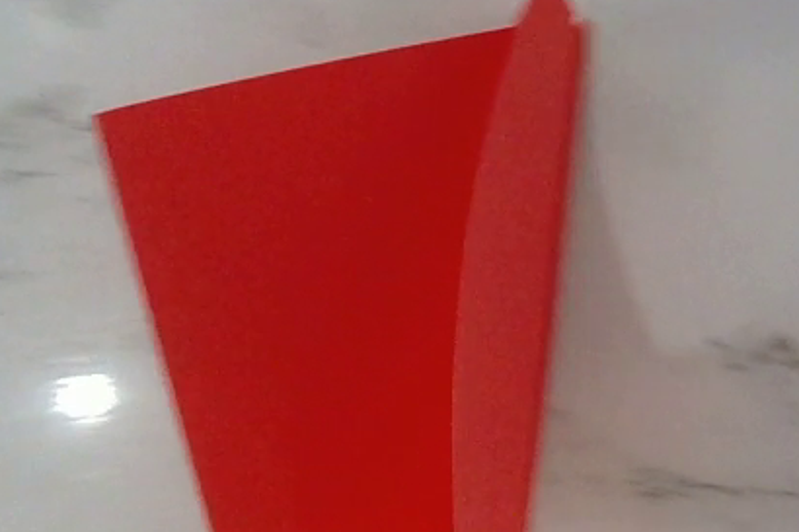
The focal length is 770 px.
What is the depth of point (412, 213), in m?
0.139
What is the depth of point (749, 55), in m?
0.139
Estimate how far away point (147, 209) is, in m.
0.145
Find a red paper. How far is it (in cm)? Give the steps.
Pixel: (343, 225)
Edge pixels: (164, 362), (556, 253)
Apparent size = √((556 - 164)² + (362 - 253)²) = 407 px
True size ≈ 7.7 cm
Depth = focal length × true size / apparent size = 770 × 7.7 / 407 = 14.6 cm
